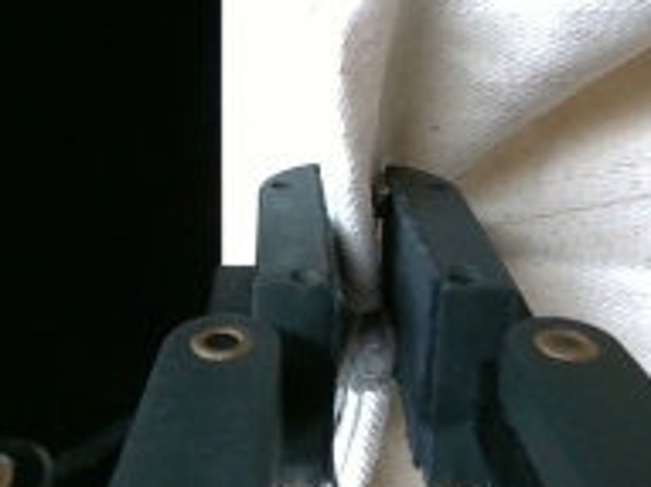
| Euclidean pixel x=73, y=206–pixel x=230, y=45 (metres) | 0.483 |
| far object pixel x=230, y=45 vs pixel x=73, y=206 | pixel x=73, y=206 |
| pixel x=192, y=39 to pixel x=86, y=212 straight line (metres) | 0.267 |
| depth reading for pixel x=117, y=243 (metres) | 0.982 |
